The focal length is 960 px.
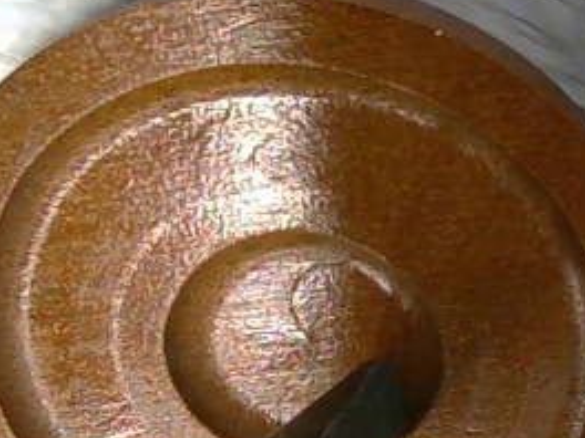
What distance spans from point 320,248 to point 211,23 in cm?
3.4

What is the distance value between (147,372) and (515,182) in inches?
2.50

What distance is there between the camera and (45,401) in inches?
6.26

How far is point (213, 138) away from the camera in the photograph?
13.7cm

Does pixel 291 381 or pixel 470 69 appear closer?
pixel 470 69

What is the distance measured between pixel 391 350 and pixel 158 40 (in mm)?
53

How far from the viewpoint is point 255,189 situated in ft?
0.453

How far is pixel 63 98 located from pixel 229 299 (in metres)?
0.035

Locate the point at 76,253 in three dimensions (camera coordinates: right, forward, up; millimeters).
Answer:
(-29, 148, -5)

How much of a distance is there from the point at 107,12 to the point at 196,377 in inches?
2.12

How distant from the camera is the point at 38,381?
15.8 centimetres

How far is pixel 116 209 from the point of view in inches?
5.68

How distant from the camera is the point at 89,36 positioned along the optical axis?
136 mm

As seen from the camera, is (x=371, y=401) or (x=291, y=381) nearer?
(x=371, y=401)

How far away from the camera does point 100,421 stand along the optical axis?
158mm

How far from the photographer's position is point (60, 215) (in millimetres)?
146

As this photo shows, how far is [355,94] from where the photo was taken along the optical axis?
0.424ft

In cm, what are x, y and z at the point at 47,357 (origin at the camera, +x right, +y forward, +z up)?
(-3.5, 15.6, -2.1)

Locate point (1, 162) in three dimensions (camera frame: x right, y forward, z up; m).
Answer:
(-0.038, 0.145, 0.007)
